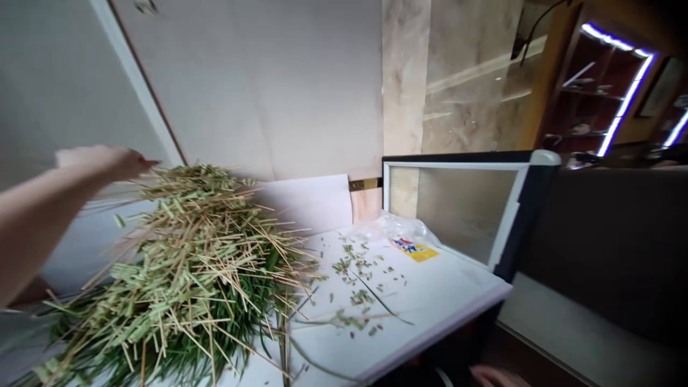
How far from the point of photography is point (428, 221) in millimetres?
830

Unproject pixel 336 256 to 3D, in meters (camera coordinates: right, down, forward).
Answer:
(-0.004, 0.300, 0.638)

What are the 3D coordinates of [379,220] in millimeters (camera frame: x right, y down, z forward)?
(186, 141, 749)

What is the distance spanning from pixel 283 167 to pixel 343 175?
26.5cm

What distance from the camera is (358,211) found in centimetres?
91.0

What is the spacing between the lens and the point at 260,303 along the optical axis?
1.344 ft

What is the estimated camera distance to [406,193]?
788mm

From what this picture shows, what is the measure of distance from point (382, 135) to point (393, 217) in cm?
51.4

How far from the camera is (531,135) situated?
1.19m

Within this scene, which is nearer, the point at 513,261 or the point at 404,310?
the point at 404,310

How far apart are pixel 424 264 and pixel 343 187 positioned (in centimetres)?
50.2

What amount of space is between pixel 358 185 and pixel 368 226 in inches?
10.95

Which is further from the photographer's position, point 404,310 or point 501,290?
point 501,290

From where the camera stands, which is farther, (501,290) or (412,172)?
(412,172)

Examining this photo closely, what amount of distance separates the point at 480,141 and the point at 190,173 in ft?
3.71

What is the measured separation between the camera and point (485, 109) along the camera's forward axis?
2.294 ft

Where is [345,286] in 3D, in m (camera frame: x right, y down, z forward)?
(0.025, 0.345, 0.493)

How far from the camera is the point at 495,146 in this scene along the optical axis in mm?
1137

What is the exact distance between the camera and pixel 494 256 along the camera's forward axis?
0.49m

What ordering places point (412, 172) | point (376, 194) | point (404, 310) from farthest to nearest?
point (376, 194) > point (412, 172) > point (404, 310)

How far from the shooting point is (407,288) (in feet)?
1.54

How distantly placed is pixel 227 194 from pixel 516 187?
709 mm

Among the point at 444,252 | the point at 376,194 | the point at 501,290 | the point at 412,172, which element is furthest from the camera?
the point at 376,194
